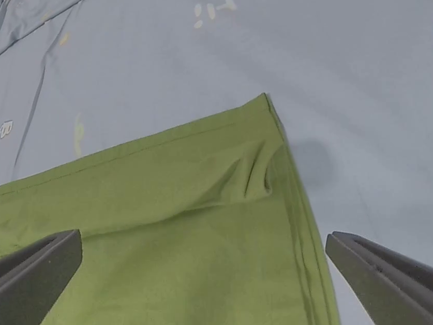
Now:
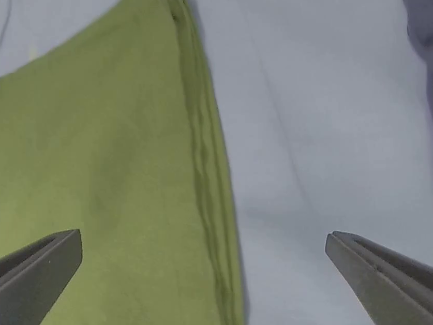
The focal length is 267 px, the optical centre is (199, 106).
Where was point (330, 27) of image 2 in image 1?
[420, 157]
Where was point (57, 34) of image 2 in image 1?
[111, 118]
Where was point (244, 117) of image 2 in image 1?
hidden
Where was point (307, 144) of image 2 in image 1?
hidden
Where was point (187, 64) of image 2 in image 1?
[285, 187]
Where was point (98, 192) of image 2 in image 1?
[194, 311]
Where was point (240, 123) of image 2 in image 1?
hidden
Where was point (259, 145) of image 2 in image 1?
hidden
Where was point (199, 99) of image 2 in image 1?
[302, 224]
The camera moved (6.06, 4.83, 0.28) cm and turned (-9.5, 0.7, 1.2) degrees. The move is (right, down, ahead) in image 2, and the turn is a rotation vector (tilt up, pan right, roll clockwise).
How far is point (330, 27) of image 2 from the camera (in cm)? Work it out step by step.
Same point in image 1: (420, 157)
Lens distortion: too large to triangulate
Depth ≈ 13.3 cm
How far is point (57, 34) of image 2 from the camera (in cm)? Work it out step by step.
Same point in image 1: (111, 118)
Lens distortion: too large to triangulate
Depth ≈ 27.2 cm
